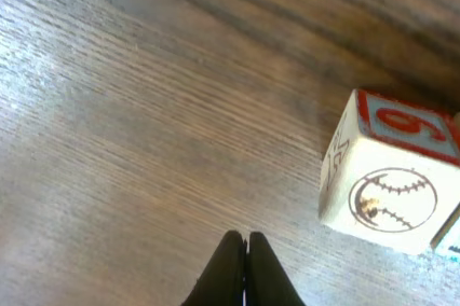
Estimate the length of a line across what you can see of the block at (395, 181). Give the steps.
True span ~ 4.0 cm
Edges: (376, 242), (419, 108)
Span in the image = sqrt((419 - 376)**2 + (242 - 108)**2) = 141 px
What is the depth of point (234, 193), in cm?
13.8
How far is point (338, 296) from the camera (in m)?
0.153
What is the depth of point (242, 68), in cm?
11.2
